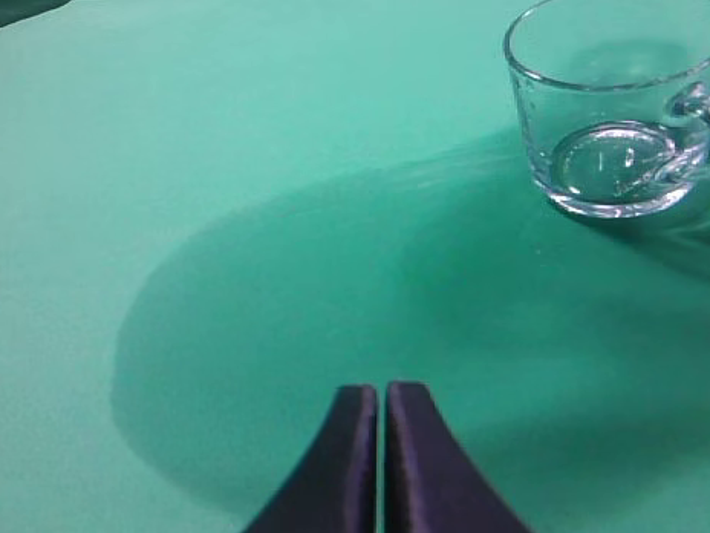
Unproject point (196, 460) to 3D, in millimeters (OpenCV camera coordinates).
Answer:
(-60, 73, 289)

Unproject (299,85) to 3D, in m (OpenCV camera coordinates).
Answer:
(-0.036, -0.116, 0.478)

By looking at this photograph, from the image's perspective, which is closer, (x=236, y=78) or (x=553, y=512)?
(x=553, y=512)

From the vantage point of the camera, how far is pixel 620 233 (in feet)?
1.069

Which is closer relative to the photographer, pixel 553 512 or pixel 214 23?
pixel 553 512

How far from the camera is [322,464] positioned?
0.091 metres

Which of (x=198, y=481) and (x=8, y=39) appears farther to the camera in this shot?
(x=8, y=39)

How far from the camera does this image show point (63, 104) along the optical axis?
20.56 inches

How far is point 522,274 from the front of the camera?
321 millimetres

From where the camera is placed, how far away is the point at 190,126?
0.468 m

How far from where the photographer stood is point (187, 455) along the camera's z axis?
0.290m

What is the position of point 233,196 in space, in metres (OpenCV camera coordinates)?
(-0.066, -0.038, 0.406)

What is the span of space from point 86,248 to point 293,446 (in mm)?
183

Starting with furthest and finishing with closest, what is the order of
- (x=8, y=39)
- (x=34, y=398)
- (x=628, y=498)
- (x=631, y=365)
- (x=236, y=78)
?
(x=8, y=39), (x=236, y=78), (x=34, y=398), (x=631, y=365), (x=628, y=498)

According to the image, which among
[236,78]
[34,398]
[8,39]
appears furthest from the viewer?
[8,39]

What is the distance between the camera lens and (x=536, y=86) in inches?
11.78

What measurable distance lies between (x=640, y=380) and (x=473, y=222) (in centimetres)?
11.1

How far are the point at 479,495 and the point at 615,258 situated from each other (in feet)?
0.829

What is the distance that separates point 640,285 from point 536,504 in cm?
10.6

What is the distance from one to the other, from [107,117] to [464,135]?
0.798ft

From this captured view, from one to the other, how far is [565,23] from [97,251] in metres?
0.259

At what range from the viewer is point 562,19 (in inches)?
13.46

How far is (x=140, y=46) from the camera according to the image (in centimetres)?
56.2
